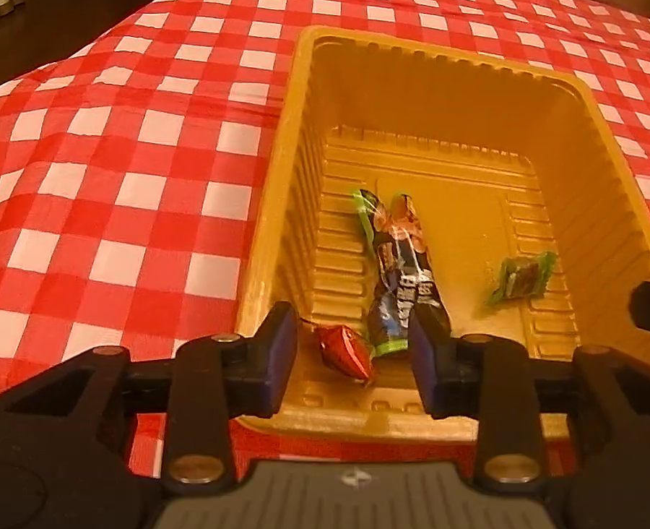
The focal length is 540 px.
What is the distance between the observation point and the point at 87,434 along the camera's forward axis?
0.069 metres

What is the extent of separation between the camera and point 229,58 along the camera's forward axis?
42.2cm

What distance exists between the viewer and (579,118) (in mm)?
342

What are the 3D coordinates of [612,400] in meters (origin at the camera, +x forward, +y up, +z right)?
(0.076, -0.023, 0.045)

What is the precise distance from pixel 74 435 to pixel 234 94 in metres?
0.358

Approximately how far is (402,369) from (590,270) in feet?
0.444

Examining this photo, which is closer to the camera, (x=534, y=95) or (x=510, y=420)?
(x=510, y=420)

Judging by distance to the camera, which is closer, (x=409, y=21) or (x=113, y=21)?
(x=409, y=21)

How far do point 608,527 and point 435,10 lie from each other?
577mm

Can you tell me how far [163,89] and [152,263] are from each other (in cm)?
15.8

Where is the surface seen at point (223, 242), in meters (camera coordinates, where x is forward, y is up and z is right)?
(0.309, 0.012, -0.059)

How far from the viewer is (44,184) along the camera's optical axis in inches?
12.40

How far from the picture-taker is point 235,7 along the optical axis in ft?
1.582

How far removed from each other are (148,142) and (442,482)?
1.092 ft

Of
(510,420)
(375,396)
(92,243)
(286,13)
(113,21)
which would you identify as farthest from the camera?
(113,21)

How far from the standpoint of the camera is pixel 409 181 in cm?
35.8

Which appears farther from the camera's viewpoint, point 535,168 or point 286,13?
point 286,13

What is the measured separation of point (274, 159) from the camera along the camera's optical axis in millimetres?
262

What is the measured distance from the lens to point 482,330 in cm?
29.4

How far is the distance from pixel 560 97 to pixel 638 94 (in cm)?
21.8

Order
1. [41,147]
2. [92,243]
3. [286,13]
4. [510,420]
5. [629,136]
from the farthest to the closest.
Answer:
[286,13]
[629,136]
[41,147]
[92,243]
[510,420]

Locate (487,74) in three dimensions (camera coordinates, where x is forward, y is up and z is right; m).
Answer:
(0.353, 0.133, 0.115)

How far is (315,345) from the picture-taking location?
26.9 centimetres
